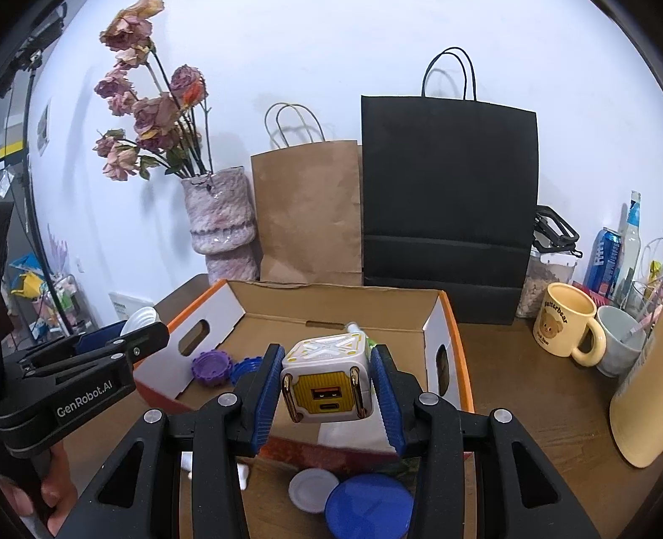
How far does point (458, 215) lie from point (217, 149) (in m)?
0.481

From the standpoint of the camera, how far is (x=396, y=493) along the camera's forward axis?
0.131 metres

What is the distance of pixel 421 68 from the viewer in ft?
1.046

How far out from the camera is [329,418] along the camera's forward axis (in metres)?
0.098

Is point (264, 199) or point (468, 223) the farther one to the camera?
point (264, 199)

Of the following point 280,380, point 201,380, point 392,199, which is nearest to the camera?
point 280,380

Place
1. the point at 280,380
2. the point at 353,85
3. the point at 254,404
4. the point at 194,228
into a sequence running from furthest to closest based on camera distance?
the point at 194,228
the point at 353,85
the point at 280,380
the point at 254,404

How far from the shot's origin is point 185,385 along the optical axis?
0.846 ft

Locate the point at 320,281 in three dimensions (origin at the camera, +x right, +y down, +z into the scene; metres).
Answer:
(-0.019, 0.020, 0.441)

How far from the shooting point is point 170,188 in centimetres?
55.4

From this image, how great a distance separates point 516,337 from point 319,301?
308 mm

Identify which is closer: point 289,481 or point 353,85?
point 289,481

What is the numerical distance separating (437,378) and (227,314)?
0.304 m

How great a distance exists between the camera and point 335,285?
0.348 m

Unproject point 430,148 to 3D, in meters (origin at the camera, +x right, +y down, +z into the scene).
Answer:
(0.128, -0.157, 0.292)

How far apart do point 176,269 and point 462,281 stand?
715mm

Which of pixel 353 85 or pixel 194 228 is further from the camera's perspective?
pixel 194 228

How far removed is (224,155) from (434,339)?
1.691 ft

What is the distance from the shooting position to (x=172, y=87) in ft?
0.804

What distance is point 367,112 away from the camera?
0.297m

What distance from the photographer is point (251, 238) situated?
467mm

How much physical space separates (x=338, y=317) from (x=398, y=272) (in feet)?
0.357

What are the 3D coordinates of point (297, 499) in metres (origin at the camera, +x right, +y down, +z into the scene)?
(-0.026, 0.178, 0.140)
